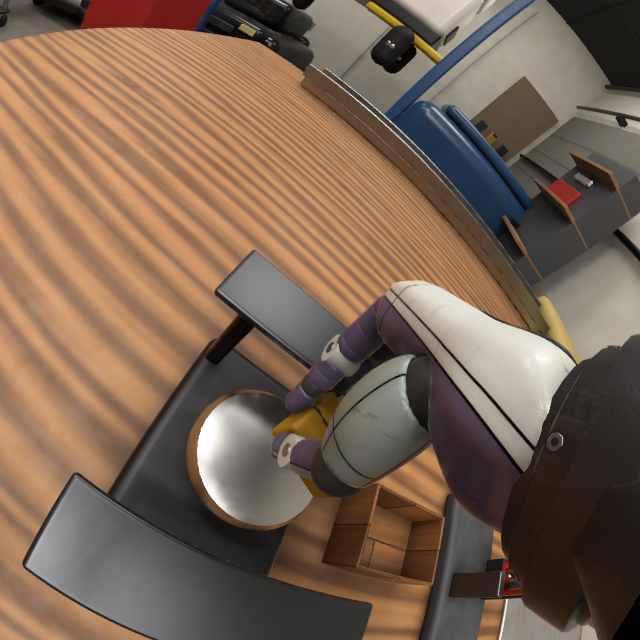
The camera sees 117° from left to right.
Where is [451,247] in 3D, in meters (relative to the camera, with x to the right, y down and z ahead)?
(0.516, -0.284, 1.131)

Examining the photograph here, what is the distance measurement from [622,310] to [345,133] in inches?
95.22

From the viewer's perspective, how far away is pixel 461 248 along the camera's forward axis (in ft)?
4.070

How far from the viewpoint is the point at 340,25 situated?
163.56 inches

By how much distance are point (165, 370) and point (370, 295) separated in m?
0.395

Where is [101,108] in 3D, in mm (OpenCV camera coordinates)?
(-387, -374, 367)

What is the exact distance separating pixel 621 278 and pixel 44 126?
3318 millimetres

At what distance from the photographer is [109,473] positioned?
0.658ft

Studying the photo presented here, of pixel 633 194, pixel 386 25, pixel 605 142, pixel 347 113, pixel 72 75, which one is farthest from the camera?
pixel 386 25

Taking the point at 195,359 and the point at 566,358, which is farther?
the point at 195,359

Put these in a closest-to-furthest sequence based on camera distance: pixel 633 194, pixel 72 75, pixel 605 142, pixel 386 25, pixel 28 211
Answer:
1. pixel 28 211
2. pixel 72 75
3. pixel 633 194
4. pixel 605 142
5. pixel 386 25

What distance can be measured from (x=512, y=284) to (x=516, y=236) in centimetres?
135.1

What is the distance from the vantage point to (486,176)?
2.528 meters

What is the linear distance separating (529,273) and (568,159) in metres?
2.829

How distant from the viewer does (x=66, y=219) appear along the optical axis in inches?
10.55

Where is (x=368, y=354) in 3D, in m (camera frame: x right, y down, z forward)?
(0.023, 0.016, 0.146)

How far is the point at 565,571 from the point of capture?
2.5cm

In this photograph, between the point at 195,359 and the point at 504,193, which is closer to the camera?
the point at 195,359

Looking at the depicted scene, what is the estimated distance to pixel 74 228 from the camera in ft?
0.892

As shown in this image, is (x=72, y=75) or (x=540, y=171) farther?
(x=540, y=171)

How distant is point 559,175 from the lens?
3.249 m

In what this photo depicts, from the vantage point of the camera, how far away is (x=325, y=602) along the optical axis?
0.133 meters

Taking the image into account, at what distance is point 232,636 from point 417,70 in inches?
267.83
